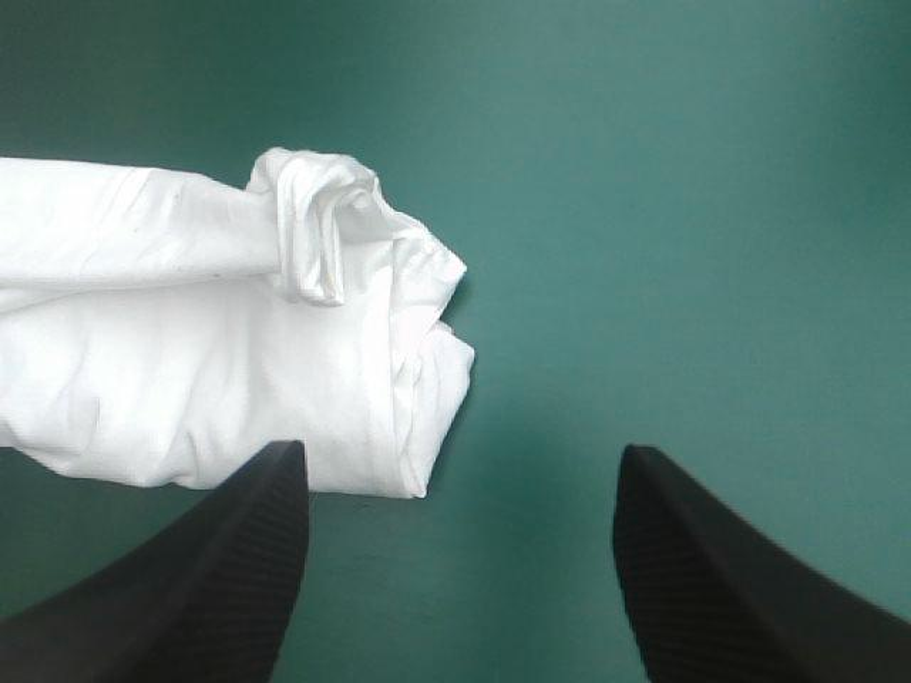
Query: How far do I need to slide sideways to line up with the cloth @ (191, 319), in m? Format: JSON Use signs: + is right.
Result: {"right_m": -0.124}
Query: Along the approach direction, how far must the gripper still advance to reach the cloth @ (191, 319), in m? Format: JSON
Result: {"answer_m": 0.201}
